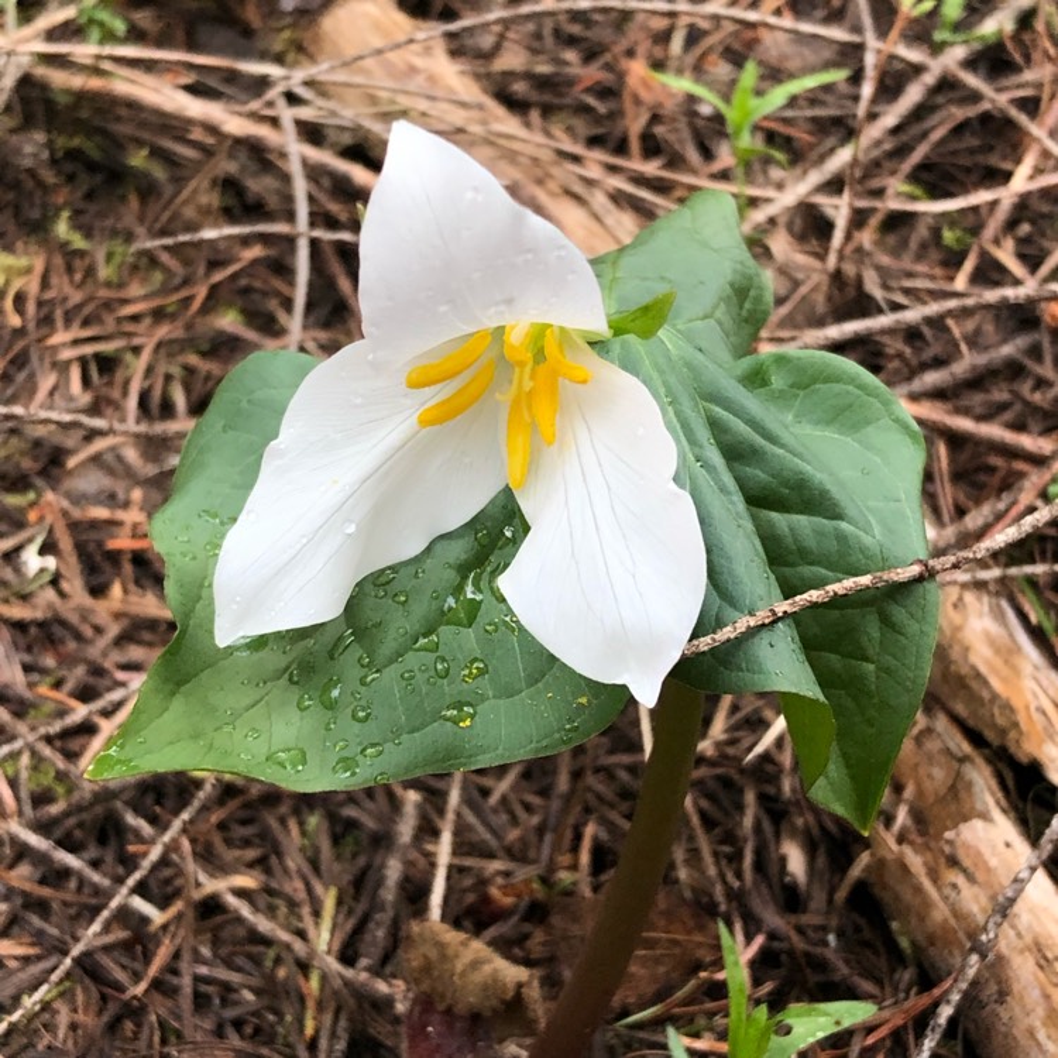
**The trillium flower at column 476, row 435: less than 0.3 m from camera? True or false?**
True.

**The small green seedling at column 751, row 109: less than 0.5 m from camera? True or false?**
True.

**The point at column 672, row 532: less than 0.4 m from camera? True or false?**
True.

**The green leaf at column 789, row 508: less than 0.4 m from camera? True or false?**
True.

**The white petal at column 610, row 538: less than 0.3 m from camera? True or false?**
True.

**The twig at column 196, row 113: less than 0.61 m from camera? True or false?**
True.

